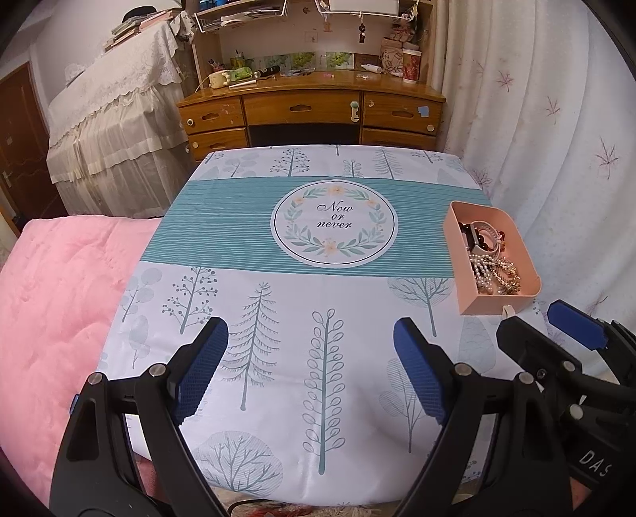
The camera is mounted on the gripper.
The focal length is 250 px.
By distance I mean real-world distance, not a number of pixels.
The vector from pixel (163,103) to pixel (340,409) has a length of 1.385 m.
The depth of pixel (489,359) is 0.223 m.
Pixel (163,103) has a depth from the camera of 0.903 m.
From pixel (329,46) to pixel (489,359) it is 1.561 m.
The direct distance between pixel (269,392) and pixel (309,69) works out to 1.439 m.
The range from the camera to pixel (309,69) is 1.088 m.
